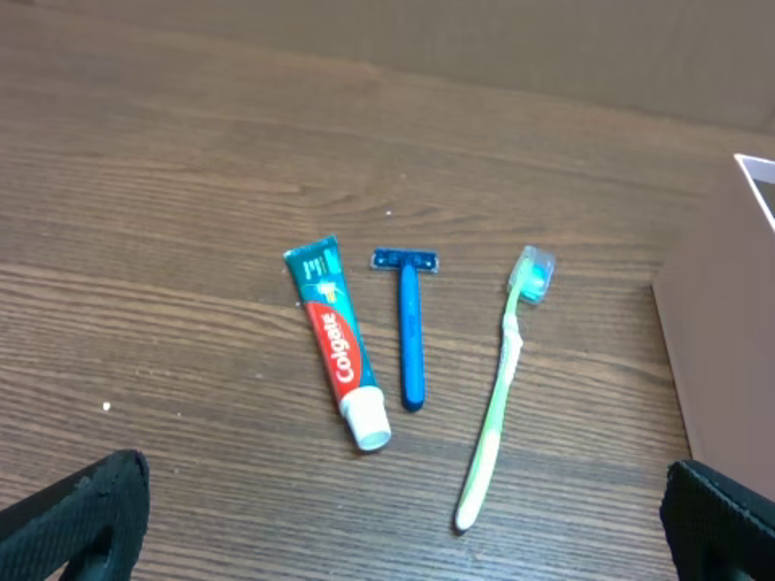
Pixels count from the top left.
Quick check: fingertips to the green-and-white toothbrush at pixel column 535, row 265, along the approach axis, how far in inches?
Roughly 9.7 inches
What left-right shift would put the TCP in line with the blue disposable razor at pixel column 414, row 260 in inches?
0.1 inches right
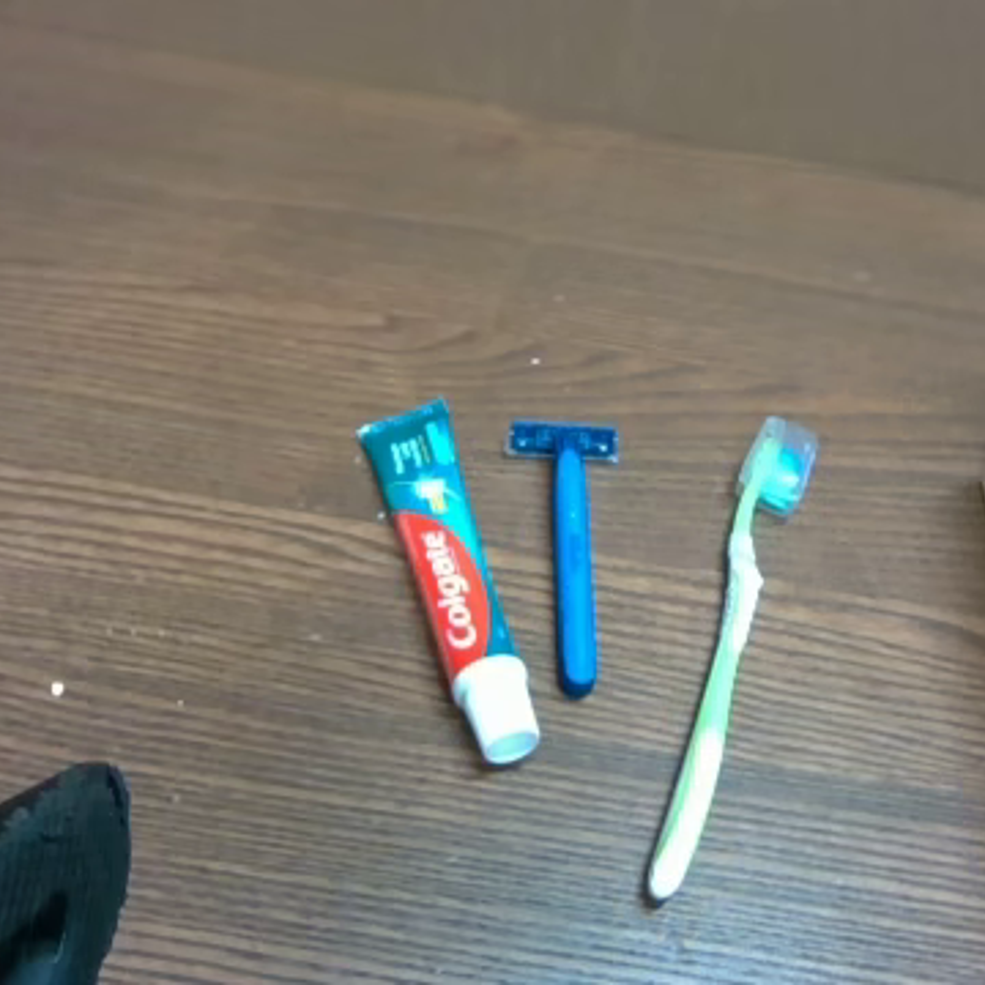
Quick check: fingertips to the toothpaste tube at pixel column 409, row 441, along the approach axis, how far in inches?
Roughly 8.8 inches
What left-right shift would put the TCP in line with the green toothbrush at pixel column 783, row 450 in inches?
3.2 inches right
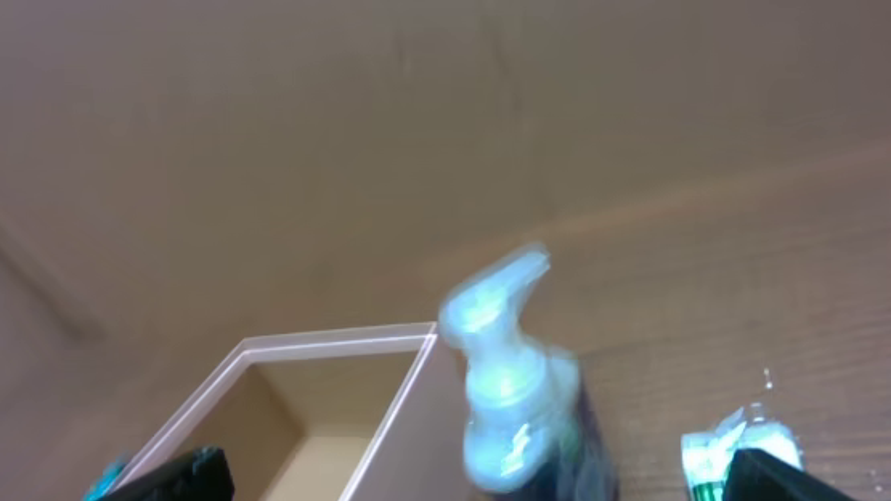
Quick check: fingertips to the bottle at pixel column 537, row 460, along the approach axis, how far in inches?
Roughly 4.2 inches
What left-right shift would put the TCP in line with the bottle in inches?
1.1 inches right
